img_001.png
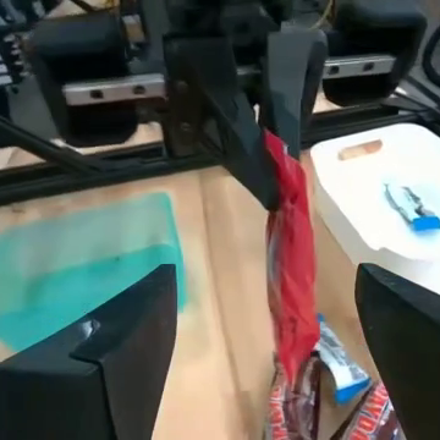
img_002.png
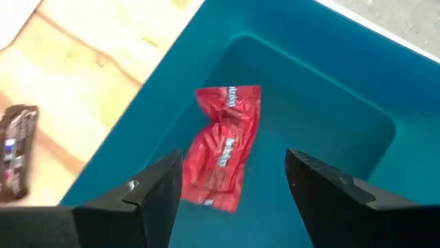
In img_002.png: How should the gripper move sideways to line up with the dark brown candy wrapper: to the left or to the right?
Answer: left
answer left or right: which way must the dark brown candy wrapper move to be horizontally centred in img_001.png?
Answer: left
